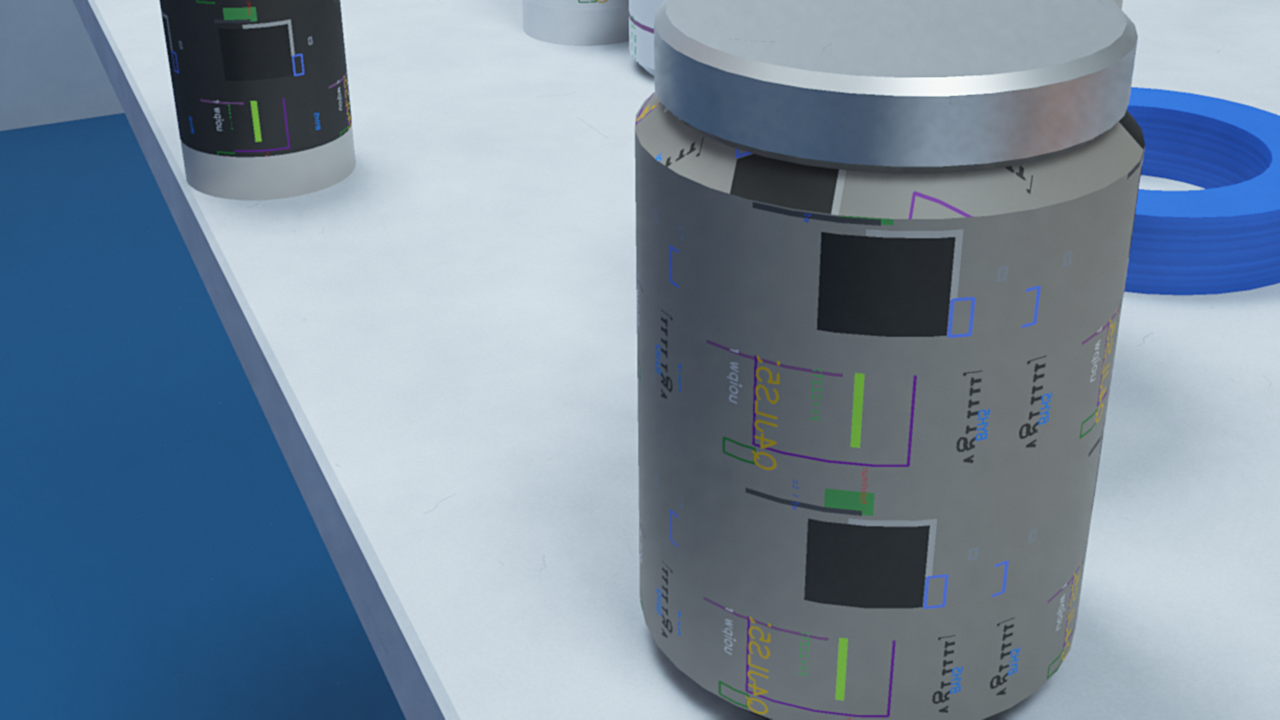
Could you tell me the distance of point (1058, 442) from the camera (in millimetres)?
270

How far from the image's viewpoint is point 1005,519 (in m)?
0.271

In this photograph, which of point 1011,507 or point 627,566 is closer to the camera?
point 1011,507

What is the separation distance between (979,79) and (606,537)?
6.02 inches

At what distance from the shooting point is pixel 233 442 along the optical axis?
86.78 inches

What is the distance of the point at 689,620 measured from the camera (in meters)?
0.296

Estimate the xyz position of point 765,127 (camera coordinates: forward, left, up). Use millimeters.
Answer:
(246, -19, 35)

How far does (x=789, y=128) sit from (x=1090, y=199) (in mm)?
49

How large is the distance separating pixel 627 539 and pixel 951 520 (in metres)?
0.103

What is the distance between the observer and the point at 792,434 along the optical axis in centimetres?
26.3

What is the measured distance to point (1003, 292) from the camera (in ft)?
0.817

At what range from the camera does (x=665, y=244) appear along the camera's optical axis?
10.55 inches

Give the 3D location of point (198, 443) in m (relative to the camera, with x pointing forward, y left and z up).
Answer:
(2.203, 0.602, -0.114)

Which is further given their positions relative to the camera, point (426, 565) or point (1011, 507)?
point (426, 565)

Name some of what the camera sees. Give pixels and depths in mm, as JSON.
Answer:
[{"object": "jar", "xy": [877, 343], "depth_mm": 251}]

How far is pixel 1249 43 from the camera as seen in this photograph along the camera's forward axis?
67.4 cm

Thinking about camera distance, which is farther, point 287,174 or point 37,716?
point 37,716

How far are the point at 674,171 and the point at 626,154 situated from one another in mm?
308
